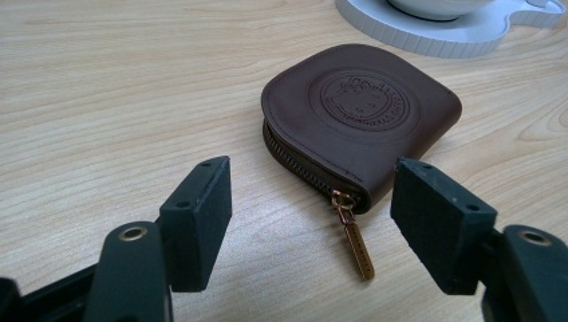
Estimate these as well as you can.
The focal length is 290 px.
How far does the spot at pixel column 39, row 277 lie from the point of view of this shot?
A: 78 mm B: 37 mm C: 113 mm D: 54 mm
C
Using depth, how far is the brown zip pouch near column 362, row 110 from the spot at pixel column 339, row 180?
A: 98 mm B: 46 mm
B
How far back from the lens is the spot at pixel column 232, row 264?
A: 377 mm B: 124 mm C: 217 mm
B
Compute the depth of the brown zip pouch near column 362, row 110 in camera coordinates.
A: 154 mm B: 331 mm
A
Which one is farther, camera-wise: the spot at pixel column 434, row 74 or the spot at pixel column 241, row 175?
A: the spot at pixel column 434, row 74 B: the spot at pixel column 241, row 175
A
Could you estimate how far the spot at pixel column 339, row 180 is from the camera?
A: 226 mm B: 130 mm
B
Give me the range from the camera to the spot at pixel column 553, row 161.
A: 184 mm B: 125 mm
A
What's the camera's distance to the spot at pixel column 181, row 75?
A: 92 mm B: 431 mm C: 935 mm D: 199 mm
D
